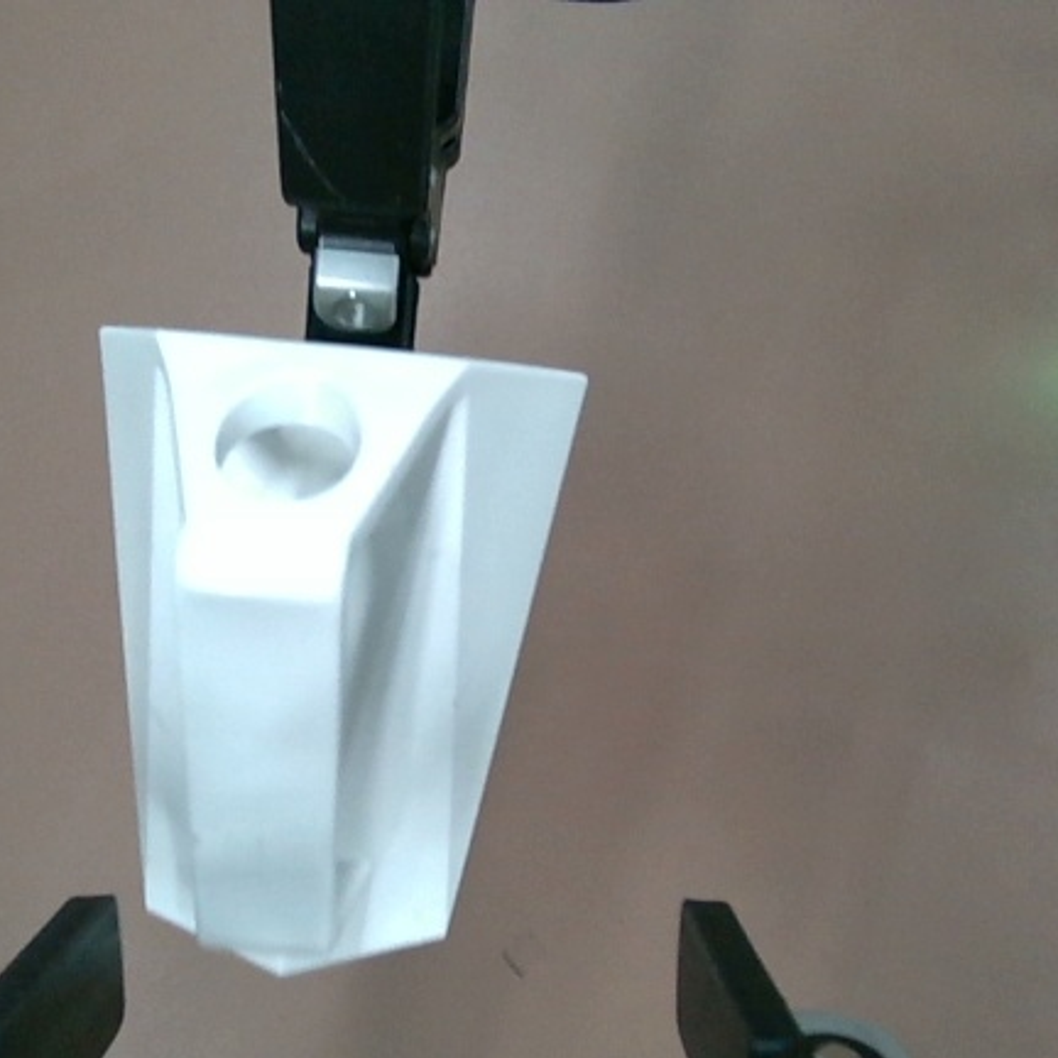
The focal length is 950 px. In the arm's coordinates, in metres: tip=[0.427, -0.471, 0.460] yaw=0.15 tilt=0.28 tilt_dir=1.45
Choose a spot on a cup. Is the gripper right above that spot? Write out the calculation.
Cup: pixel (334, 642)
Going straight down, the gripper lands at: (396, 912)
Gap right in the picture ~ -0.011 m
Gap up in the picture ~ 0.053 m
Picture right, in the arm's axes = (cos(yaw), sin(yaw)) = (cos(0.15), sin(0.15)) = (0.989, 0.149)
Picture up, in the arm's axes = (-sin(yaw), cos(yaw)) = (-0.149, 0.989)
Move = gap right * picture right + gap up * picture up = -0.011 * (0.989, 0.149) + 0.053 * (-0.149, 0.989) = (-0.019, 0.051) m
Target = tip + move = (0.427, -0.471) + (-0.019, 0.051) = (0.408, -0.420) m
Distance to move = sqrt((-0.019)**2 + 0.051**2) = 0.054 m
Lined up (within 0.02 m)? 0.054 >= 0.02, so no
